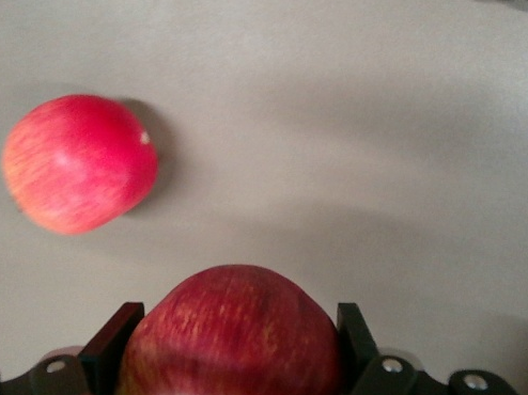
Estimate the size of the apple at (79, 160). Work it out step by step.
Physical size ≈ 7.7 cm
Opposite edges: (10, 195), (143, 128)
Size in pixels = √((143 - 10)² + (195 - 128)²) = 149 px
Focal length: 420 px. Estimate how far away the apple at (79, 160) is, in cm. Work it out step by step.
Depth = focal length · physical size / size in pixels = 420 · 7.7 / 149 = 21.7 cm
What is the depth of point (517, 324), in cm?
27.7
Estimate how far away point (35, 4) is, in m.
0.25
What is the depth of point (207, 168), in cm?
26.9
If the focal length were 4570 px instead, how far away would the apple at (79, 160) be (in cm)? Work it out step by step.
Depth = focal length · physical size / size in pixels = 4570 · 7.7 / 149 = 236.2 cm
